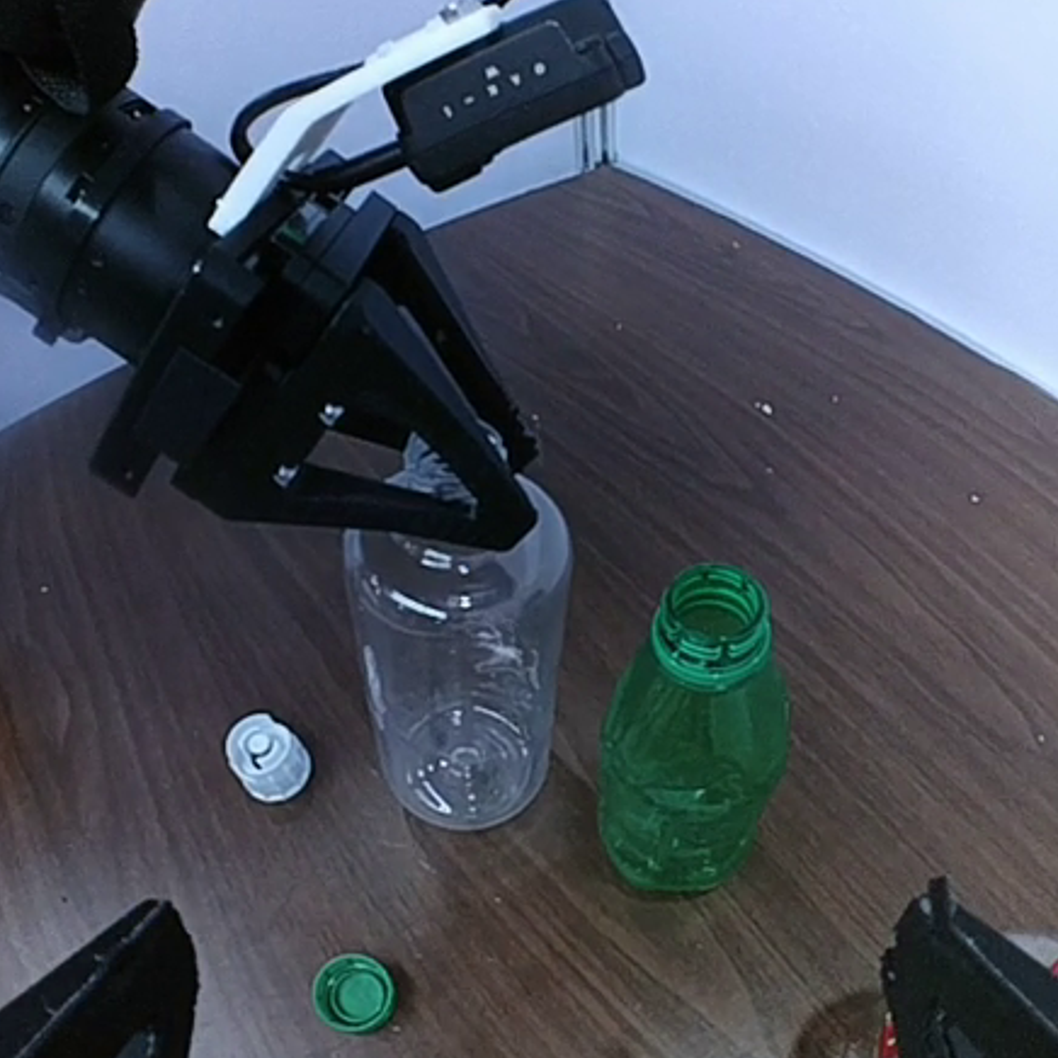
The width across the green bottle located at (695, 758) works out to 5.2 centimetres.
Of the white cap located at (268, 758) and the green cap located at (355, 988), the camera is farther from the white cap.
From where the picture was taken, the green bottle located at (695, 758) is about 21.7 centimetres away.
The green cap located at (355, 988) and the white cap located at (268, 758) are 10.2 centimetres apart.
